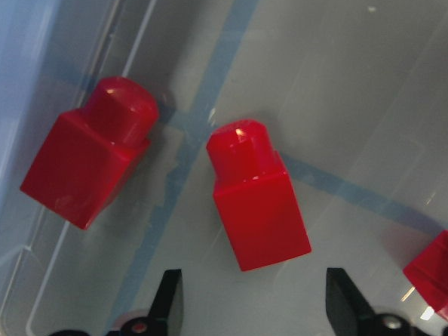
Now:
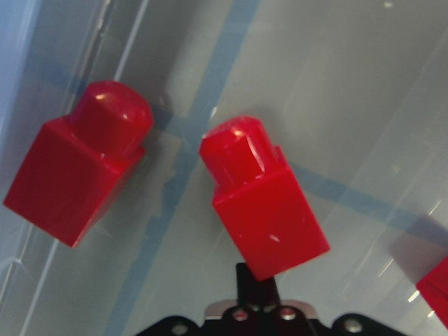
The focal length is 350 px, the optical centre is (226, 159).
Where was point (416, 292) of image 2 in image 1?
[403, 276]
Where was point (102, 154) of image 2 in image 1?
[113, 143]
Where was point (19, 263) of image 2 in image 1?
[29, 251]
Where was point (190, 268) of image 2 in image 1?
[191, 256]
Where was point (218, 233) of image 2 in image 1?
[217, 222]
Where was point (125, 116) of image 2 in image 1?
[133, 109]
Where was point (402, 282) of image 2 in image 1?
[391, 267]
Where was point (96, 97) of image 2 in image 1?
[108, 91]
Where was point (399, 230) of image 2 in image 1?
[387, 219]
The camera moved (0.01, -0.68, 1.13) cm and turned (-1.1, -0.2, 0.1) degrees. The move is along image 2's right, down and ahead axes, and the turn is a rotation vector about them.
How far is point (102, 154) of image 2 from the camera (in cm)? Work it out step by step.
Match in image 1: (113, 143)
Lens distortion: small
Without the rotation = (113, 143) rotated by (1.1, 0.2, -0.1) degrees = (114, 136)
Shift in y = 136 - 154 = -18 px
Pixels from centre = 136 - 159 = -23 px
Depth = (focal length * move down - pixels from centre * move ahead) / shift = (350 * (-0.68) - (-23) * 1.13) / (-18) = (-238 - (-25.99)) / (-18) = -212.01 / (-18) = 11.8 cm
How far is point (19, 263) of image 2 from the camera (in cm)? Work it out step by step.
Match in image 1: (29, 251)
Lens distortion: small
Without the rotation = (29, 251) rotated by (1.1, 0.2, -0.1) degrees = (32, 244)
Shift in y = 244 - 263 = -19 px
Pixels from centre = 244 - 159 = 85 px
Depth = (focal length * move down - pixels from centre * move ahead) / shift = (350 * (-0.68) - 85 * 1.13) / (-19) = (-238 - 96.05) / (-19) = -334.05 / (-19) = 17.6 cm
